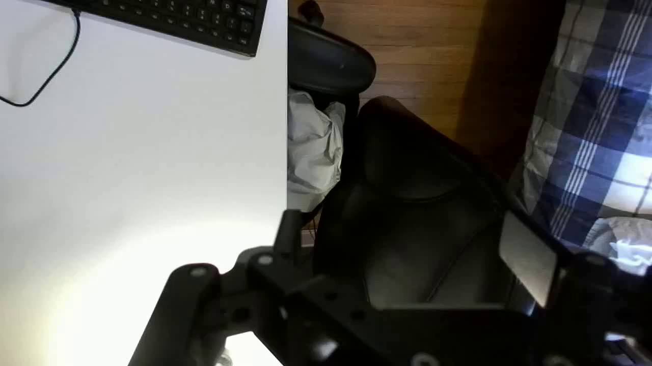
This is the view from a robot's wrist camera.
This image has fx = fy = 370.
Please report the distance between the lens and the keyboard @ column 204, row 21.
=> Approx. 49.8 centimetres.
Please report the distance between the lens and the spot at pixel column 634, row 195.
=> Approx. 87.8 centimetres.
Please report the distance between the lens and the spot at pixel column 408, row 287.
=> Approx. 67.6 centimetres.
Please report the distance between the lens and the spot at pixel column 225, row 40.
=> Approx. 51.4 centimetres.
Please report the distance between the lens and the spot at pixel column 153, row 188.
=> Approx. 62.0 centimetres.
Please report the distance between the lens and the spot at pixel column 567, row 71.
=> Approx. 96.9 centimetres.
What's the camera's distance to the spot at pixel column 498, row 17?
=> Approx. 133.7 centimetres.
